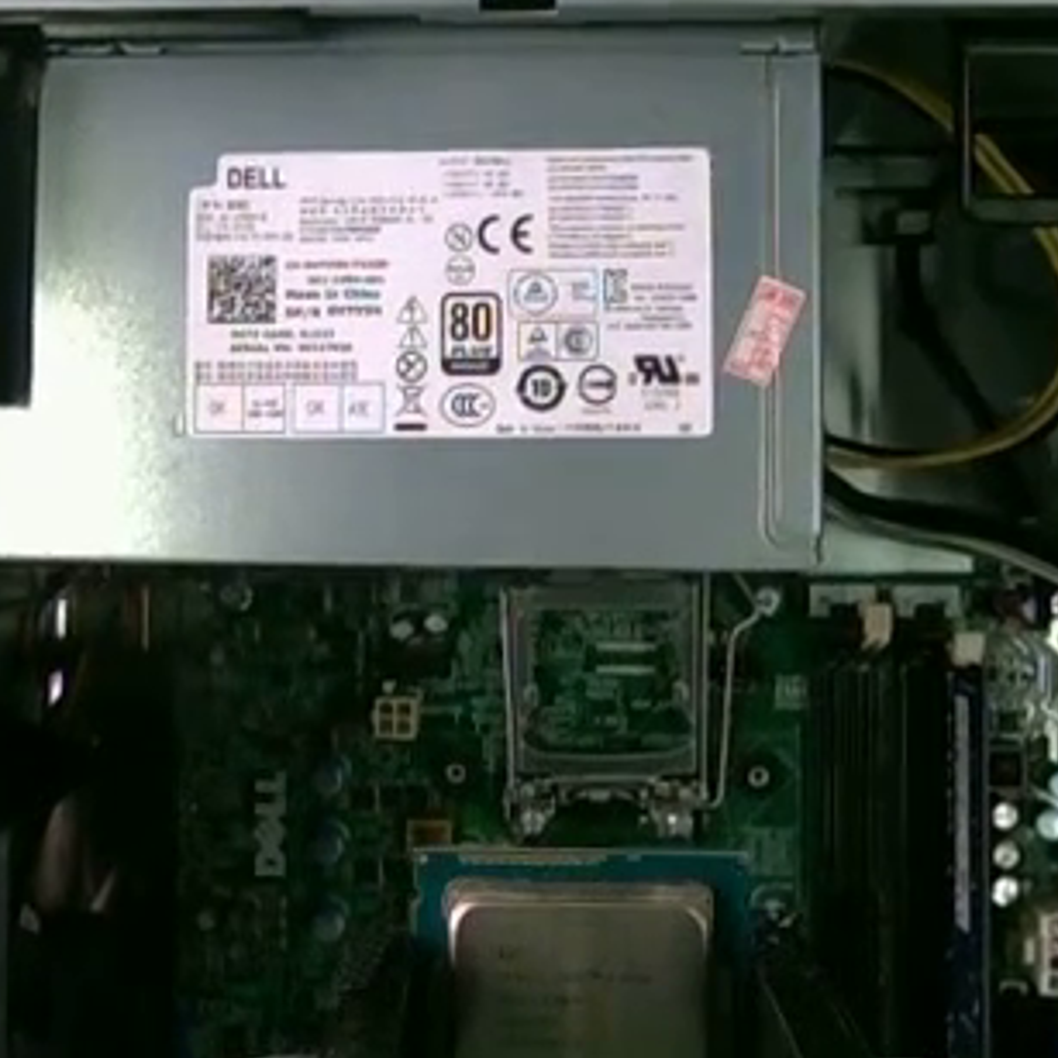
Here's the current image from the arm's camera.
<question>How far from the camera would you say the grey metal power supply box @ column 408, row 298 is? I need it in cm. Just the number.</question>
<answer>20.1</answer>
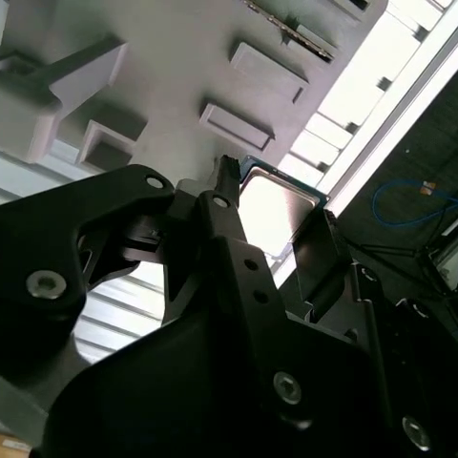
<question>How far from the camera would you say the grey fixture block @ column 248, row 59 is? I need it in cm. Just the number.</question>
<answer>25.8</answer>
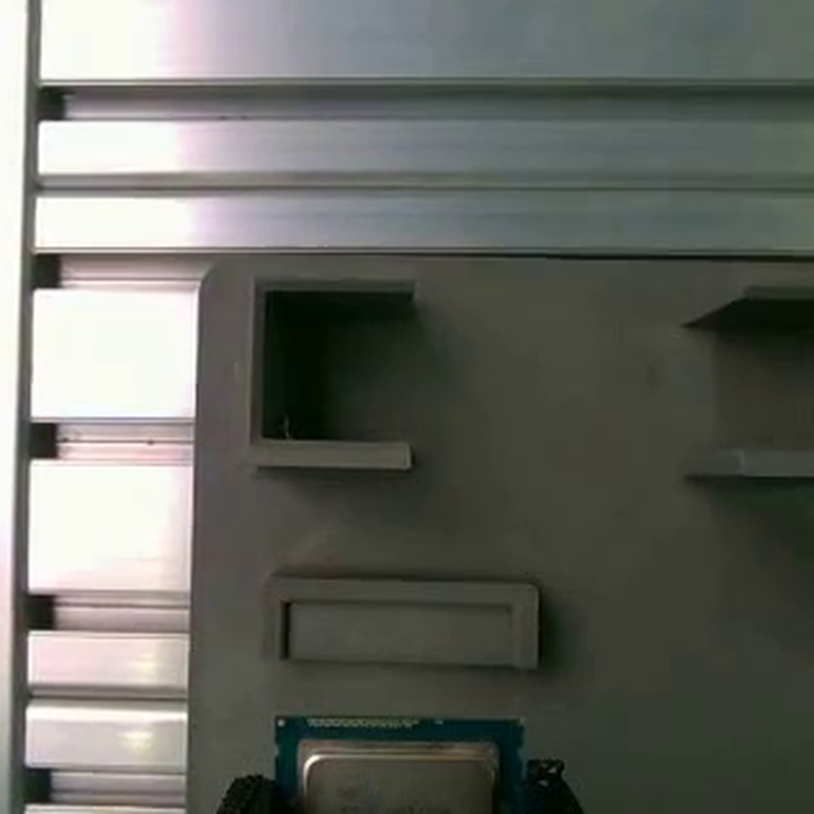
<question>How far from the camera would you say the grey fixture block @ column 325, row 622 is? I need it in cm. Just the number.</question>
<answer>21.8</answer>
